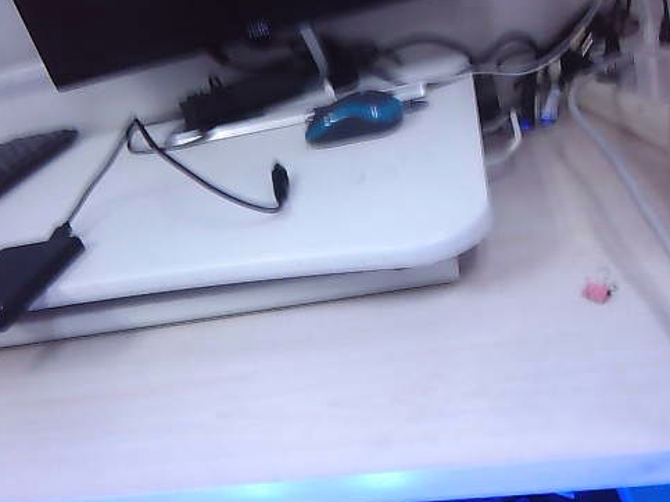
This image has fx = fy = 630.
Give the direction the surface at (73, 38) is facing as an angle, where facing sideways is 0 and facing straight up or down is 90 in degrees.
around 1°
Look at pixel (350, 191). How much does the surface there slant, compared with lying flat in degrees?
around 1°
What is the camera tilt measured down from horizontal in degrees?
around 28°
